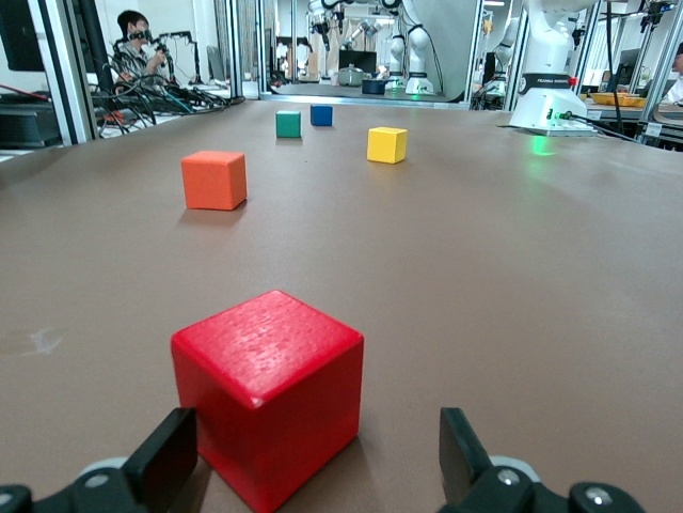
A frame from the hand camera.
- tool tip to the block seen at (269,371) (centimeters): 5.2
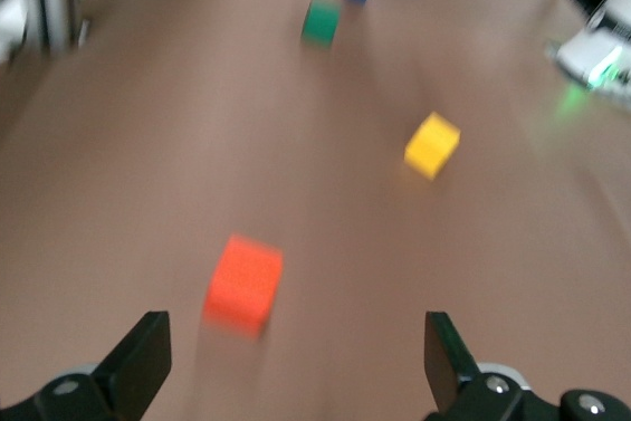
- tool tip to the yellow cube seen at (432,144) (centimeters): 43.9
